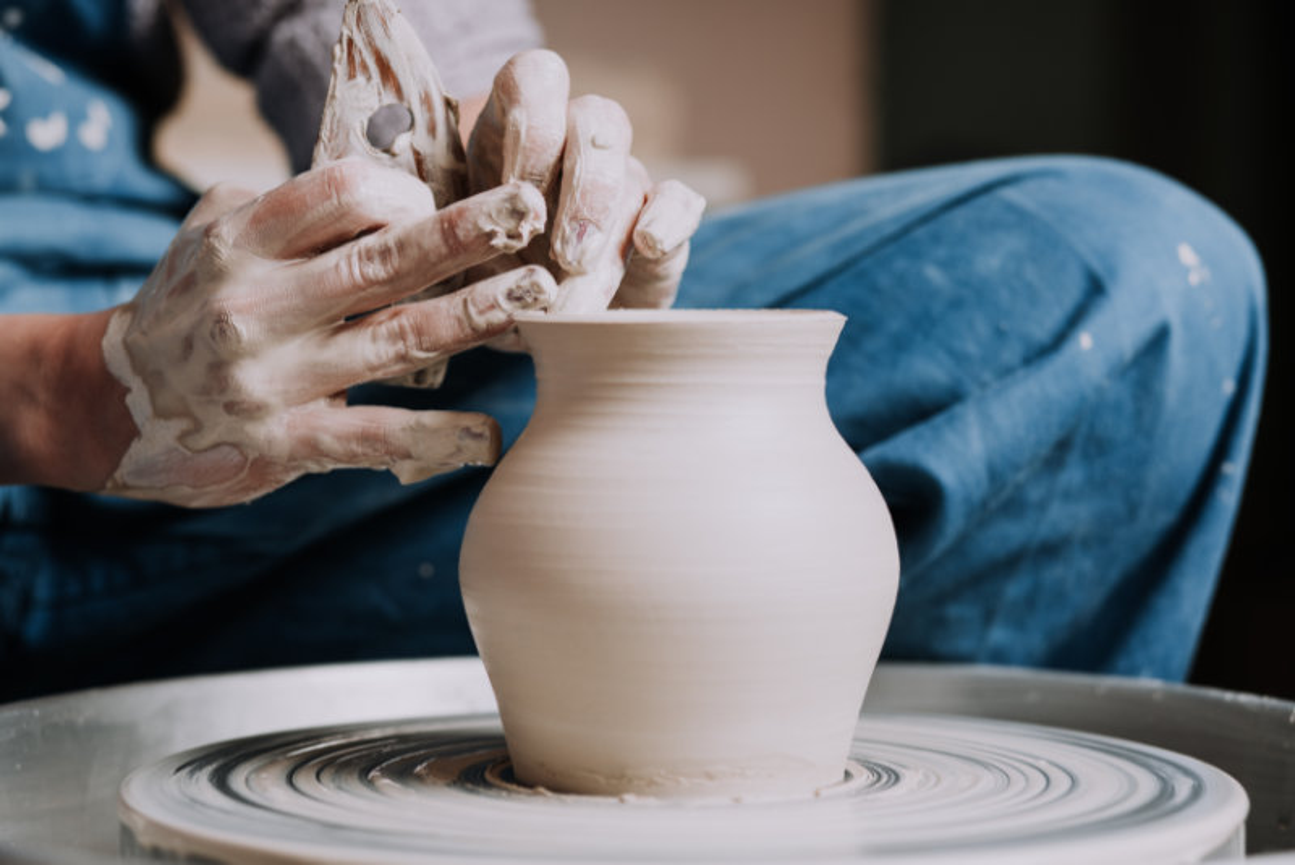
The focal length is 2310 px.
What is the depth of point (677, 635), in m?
0.727
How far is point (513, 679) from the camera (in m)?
0.760
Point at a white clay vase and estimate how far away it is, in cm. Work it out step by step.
Location: (679, 558)
Opposite edges: (679, 796), (683, 315)
Span in the image = sqrt((683 - 679)**2 + (796 - 315)**2) = 481 px
Real span ~ 15.5 cm
Distance = focal length * real span / span in the image = 2310 * 15.5 / 481 = 74.4 cm
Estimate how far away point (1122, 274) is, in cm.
106.0
